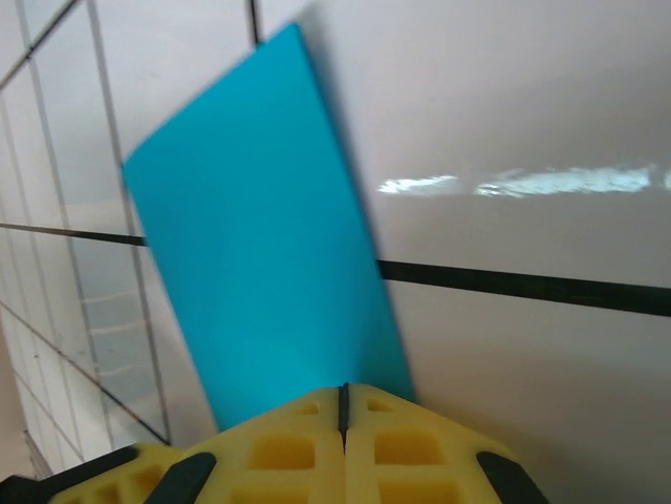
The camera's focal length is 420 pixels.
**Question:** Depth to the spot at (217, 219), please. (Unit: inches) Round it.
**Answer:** Approximately 5 inches.

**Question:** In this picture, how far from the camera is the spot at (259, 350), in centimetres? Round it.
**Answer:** Approximately 12 centimetres.

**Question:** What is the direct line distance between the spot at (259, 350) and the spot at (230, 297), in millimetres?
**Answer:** Approximately 19 millimetres.

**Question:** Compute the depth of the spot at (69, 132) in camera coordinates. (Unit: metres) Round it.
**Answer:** Approximately 0.21 metres.

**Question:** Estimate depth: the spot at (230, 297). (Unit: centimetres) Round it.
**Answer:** Approximately 13 centimetres.

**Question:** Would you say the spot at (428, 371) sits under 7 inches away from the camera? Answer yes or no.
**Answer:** Yes.

